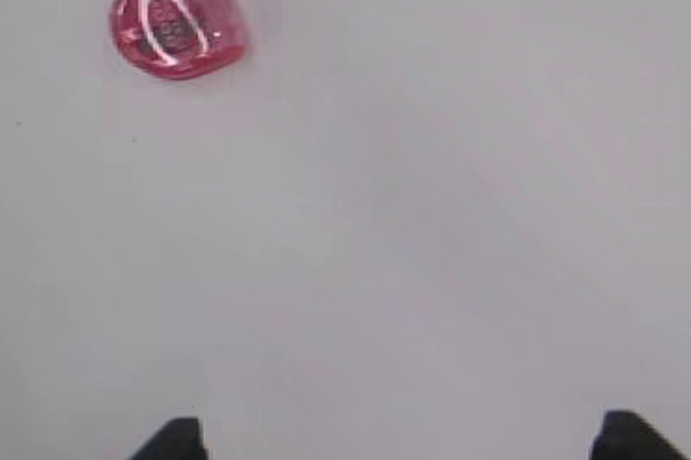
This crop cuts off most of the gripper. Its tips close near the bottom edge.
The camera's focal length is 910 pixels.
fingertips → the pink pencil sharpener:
22.0 centimetres
